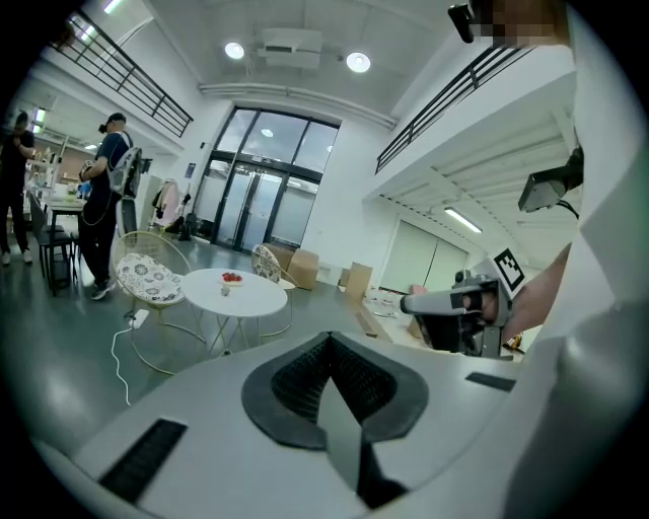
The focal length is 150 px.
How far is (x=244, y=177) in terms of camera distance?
3.855 meters

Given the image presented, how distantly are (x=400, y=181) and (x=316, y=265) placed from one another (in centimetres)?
229.8

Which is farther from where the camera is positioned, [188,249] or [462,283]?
[188,249]

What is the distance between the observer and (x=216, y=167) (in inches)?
145.11

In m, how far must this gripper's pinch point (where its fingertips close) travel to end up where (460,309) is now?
0.153

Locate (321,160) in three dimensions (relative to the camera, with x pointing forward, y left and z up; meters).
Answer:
(3.982, 0.118, 2.809)

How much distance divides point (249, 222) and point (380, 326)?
4165mm

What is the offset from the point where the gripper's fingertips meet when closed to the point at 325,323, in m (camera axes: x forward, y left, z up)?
(1.866, 0.022, -0.851)

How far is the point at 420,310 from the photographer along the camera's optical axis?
6.46 inches

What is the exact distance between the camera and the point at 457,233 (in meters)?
4.341

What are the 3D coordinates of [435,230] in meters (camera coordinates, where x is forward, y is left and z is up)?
(4.343, -3.585, 0.884)

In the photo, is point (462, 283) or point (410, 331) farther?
point (410, 331)

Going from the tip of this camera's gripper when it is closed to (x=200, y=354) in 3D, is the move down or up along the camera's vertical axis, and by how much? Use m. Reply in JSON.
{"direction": "down", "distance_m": 0.642}

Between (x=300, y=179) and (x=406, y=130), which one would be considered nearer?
(x=406, y=130)

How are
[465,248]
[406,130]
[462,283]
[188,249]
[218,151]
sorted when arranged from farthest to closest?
[465,248] → [218,151] → [188,249] → [406,130] → [462,283]

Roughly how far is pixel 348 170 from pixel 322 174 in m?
0.711

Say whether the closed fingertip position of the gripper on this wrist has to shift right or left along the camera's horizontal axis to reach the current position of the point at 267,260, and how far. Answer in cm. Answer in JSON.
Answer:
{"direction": "left", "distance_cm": 49.0}

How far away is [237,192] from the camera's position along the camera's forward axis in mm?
3884

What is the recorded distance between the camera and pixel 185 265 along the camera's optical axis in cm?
222.9

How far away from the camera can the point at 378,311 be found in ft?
11.874

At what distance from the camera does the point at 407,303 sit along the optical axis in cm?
17.2

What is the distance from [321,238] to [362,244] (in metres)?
1.132

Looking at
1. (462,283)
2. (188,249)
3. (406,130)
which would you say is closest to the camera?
(462,283)

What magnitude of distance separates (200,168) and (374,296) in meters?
6.321

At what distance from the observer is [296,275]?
2.964m

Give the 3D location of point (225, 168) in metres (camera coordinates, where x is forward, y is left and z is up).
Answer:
(3.729, 3.022, 2.680)

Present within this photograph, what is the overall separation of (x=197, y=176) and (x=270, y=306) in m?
5.211
